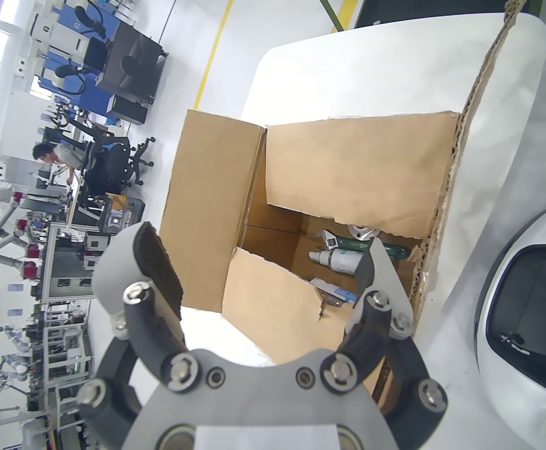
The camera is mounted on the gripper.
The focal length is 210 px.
[request] Need depth of the point at 95,107 from the camera. [inches] Number only.
[reply] 136.3
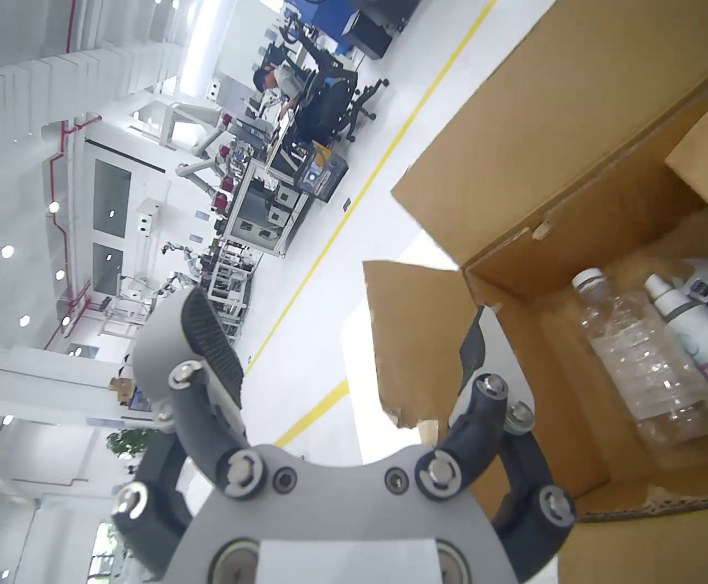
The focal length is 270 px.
[request] Need depth of the box near 552,138 from the camera. [inches] Number only.
[reply] 8.9
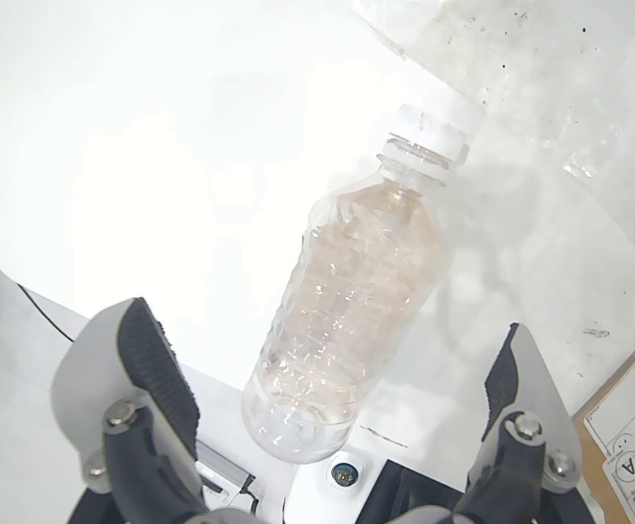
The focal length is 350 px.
[request] Need depth of the point at 186,309 from the camera. [inches] Number only.
[reply] 9.7
